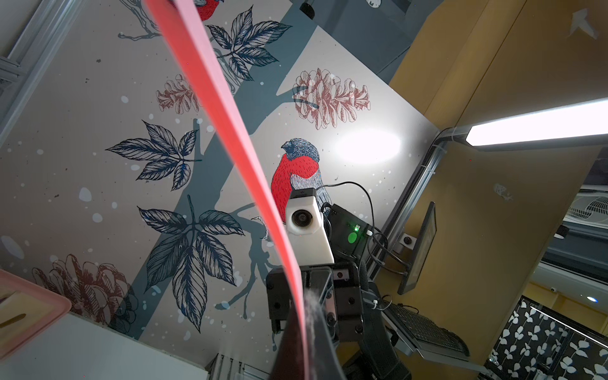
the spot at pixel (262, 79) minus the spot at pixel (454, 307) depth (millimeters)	-244
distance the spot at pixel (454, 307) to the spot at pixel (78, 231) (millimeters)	1260
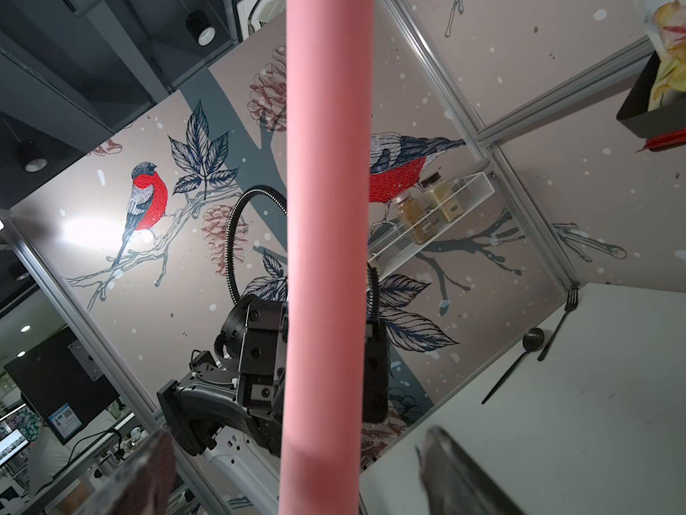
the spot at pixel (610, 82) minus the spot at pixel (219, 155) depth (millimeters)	-200
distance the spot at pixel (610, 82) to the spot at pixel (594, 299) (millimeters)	449
